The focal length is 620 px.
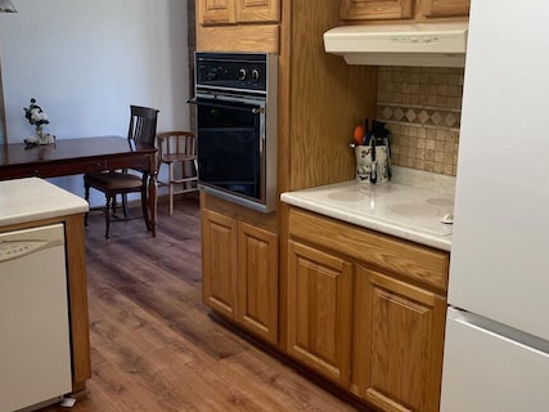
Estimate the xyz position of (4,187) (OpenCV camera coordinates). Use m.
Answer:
(-1.21, -0.08, 2.69)

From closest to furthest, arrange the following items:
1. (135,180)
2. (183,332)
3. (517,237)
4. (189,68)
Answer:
(517,237)
(183,332)
(135,180)
(189,68)

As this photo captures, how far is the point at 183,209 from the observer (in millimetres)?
5975

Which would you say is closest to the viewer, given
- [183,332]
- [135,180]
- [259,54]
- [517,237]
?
[517,237]

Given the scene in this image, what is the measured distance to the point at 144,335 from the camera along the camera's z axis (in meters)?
3.35

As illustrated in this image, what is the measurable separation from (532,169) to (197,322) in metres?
2.27

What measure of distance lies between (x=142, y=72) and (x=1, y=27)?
136cm

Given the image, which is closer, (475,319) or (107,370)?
(475,319)

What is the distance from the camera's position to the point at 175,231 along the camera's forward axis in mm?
5293

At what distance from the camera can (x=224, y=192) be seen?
10.2 ft

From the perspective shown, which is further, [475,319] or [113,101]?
[113,101]

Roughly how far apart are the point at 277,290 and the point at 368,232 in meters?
0.72

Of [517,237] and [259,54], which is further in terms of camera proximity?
[259,54]

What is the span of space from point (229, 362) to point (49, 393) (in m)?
0.88

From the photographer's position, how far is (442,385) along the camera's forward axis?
6.86ft

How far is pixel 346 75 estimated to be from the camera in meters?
2.90

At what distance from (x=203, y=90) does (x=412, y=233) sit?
4.57 feet

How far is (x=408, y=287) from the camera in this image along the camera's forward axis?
232 centimetres

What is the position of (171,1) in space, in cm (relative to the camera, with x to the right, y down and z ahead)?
(-101, -200, 590)

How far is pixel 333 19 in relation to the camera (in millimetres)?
2774

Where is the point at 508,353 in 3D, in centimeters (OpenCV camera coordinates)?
(68, 43, 186)

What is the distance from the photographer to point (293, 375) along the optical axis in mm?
2976

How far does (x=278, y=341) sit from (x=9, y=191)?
1.44 meters
